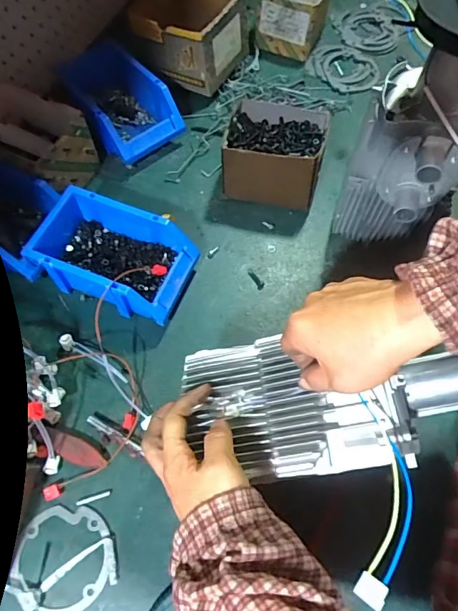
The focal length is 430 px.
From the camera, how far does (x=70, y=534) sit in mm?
447

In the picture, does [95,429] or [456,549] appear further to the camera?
[95,429]

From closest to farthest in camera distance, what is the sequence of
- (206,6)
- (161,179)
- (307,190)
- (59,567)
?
1. (59,567)
2. (307,190)
3. (161,179)
4. (206,6)

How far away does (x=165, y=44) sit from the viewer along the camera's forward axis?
682 mm

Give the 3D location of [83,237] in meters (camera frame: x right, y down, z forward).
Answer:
(-0.197, -0.092, 0.584)

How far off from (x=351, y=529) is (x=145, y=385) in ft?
0.905

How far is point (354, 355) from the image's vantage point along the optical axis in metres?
0.291

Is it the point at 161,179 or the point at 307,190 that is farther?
the point at 161,179

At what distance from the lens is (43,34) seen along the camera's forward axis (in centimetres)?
67.7

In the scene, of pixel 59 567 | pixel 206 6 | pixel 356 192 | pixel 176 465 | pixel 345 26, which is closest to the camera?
pixel 176 465

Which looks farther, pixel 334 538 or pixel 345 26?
pixel 345 26

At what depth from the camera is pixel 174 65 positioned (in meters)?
0.712

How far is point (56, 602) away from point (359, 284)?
16.38 inches

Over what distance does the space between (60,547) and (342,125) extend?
0.712 metres

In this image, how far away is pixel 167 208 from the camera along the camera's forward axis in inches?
25.15

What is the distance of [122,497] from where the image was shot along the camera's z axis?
0.465 m

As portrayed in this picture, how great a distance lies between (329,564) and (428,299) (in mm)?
329

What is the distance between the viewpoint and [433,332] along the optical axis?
0.266m

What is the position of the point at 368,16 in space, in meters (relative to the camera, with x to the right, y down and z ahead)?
(0.270, -0.559, 0.840)

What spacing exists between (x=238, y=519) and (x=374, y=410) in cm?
13.8

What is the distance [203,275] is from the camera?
1.935 ft

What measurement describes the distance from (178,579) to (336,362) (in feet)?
0.606

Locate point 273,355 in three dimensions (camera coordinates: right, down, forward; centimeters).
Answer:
(4.1, 4.5, 39.5)
